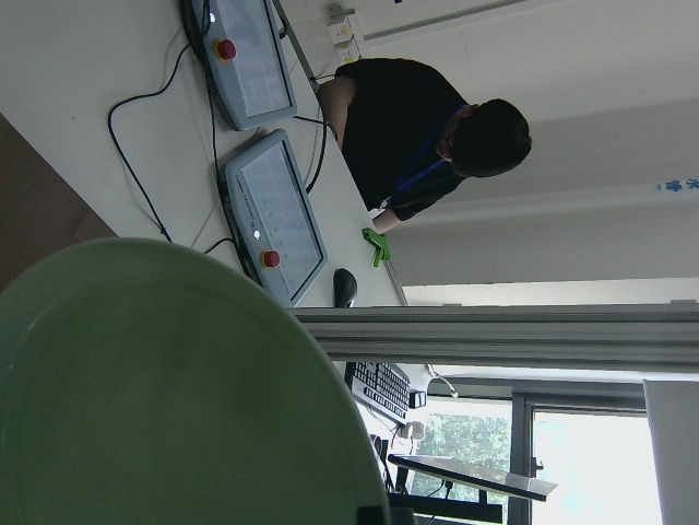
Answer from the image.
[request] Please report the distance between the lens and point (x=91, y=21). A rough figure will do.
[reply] Estimated at 63 centimetres.
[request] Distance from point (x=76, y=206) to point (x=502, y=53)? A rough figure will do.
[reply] ~218 centimetres
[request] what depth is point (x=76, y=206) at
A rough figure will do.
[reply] Depth: 48 centimetres.
